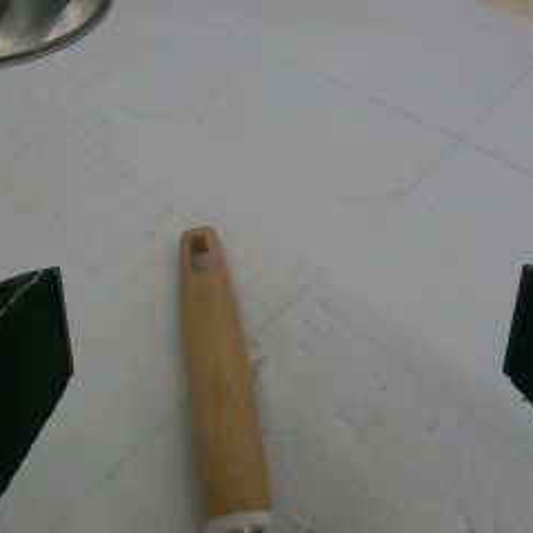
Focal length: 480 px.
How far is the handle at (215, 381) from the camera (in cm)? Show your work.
Real size ≈ 2.3 cm
Opposite edges: (187, 385), (253, 376)
Size in the image = √((253 - 187)² + (385 - 376)²) = 67 px
Distance from the camera = focal length · real size / size in the image = 480 · 2.3 / 67 = 16.5 cm
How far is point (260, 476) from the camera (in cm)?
14.3
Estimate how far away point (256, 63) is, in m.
0.297
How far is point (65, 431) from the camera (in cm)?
17.0
